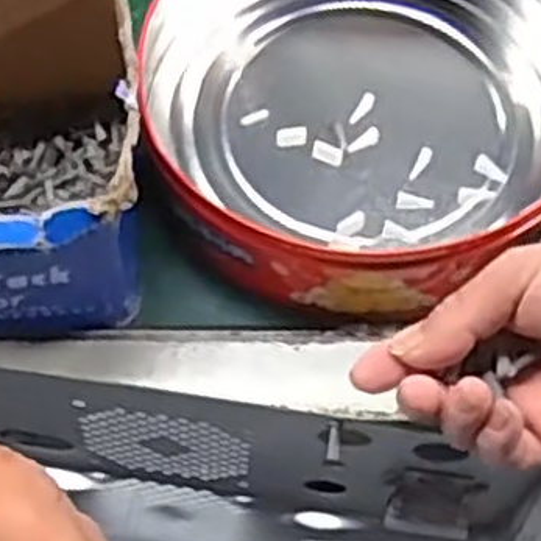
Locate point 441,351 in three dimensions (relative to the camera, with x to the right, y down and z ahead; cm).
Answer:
(6.0, 2.9, 37.7)

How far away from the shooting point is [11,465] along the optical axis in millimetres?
351

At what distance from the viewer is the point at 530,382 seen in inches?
15.15

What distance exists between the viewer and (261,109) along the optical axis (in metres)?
0.610

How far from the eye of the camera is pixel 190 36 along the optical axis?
0.593 metres

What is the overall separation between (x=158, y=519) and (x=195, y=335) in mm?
99

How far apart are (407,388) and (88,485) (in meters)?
0.189

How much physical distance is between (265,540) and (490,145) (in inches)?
10.29

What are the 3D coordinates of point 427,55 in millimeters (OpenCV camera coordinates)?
(91, -125, 636)

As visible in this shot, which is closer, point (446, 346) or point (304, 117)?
point (446, 346)

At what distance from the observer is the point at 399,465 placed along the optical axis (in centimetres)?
44.5

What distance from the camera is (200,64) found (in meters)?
0.599

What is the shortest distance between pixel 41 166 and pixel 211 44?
0.385 ft

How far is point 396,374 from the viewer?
1.254 ft

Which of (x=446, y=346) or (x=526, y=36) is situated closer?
(x=446, y=346)

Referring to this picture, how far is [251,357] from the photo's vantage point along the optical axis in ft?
1.744

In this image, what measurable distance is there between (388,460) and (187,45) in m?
0.270

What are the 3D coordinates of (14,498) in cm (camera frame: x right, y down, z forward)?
(-8.4, 7.5, 33.9)

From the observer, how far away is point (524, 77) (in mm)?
634

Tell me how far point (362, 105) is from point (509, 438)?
29.5cm
